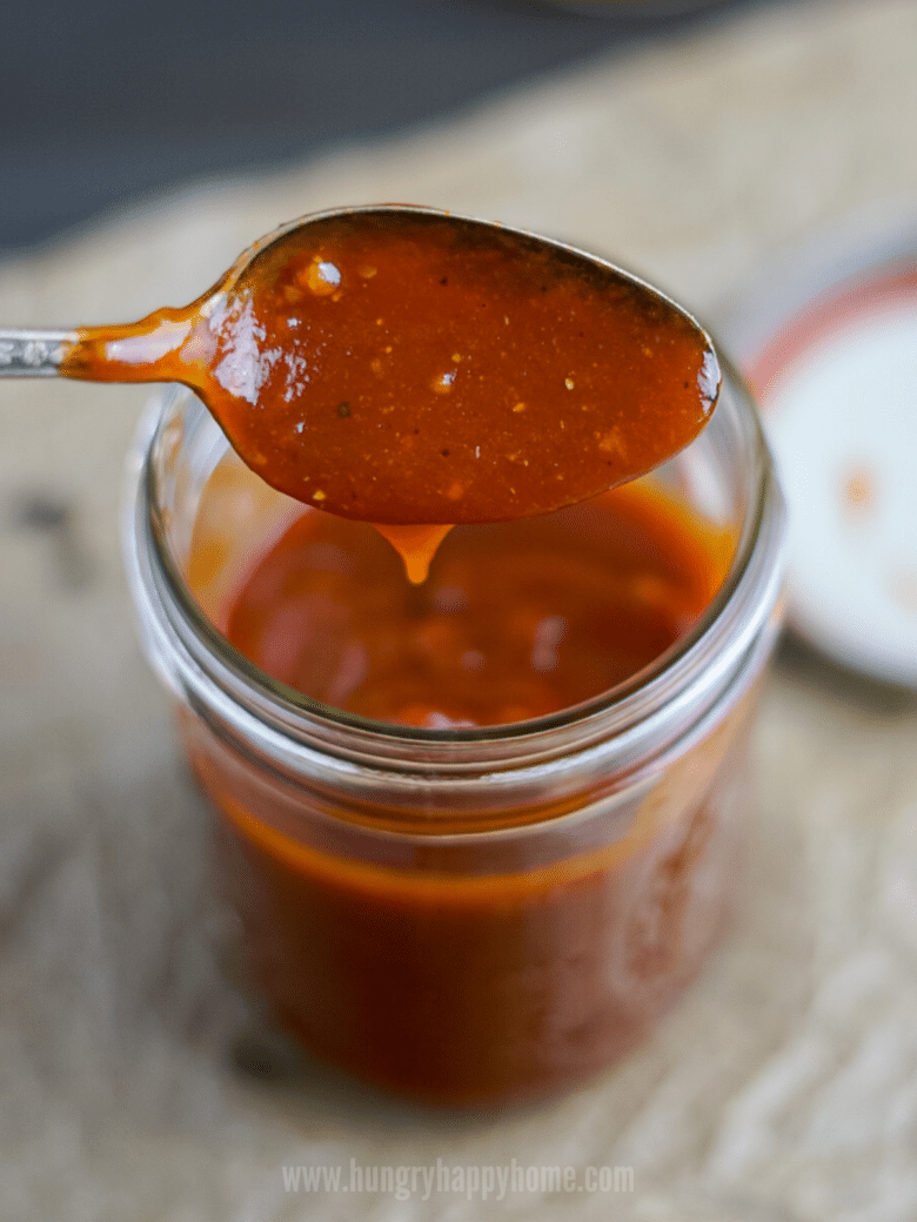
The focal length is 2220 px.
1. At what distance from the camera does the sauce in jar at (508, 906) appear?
~10.0in
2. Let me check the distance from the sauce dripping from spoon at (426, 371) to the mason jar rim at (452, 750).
~1.6in
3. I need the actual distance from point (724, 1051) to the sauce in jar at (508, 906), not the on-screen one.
~2.6in
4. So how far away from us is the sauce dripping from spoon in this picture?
~9.1in
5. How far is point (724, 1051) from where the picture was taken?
~12.0in
